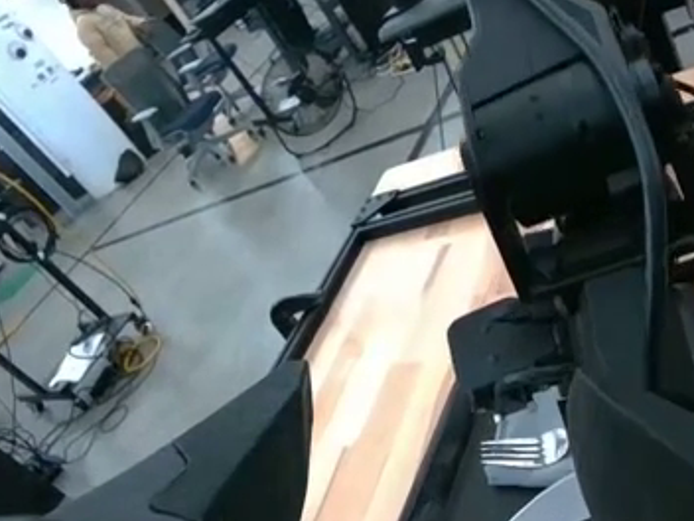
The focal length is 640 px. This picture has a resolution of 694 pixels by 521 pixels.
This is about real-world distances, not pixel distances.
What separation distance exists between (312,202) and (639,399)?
352.5 centimetres

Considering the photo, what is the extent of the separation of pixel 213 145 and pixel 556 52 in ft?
15.75

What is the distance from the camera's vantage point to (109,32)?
4.64 meters

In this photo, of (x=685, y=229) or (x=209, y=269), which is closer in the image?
(x=685, y=229)

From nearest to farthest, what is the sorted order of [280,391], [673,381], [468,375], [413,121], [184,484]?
[184,484] < [280,391] < [673,381] < [468,375] < [413,121]

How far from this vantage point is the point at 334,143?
4057mm

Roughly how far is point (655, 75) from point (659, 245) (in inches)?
2.37

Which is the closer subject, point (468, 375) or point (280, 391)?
point (280, 391)

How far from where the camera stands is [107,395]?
10.602ft

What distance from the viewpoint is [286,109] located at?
14.685 feet

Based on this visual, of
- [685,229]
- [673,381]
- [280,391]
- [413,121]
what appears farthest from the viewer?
[413,121]

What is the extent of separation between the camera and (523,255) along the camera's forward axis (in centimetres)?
25.6

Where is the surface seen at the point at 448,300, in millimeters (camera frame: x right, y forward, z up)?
(108, 671, -43)

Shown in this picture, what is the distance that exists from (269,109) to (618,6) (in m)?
3.80

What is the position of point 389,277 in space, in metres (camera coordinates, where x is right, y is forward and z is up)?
(0.052, 0.772, -0.021)

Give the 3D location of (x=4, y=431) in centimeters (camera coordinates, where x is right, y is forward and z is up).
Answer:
(-165.1, 314.2, -82.7)

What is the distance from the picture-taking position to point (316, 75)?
447.9 centimetres

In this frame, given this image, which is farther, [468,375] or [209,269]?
[209,269]

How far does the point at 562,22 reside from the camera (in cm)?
23.9

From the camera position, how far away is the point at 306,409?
0.324 ft

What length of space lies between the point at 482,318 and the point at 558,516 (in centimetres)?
15.3

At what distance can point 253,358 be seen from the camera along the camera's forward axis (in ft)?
8.92

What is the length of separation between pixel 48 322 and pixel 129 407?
1.46 m
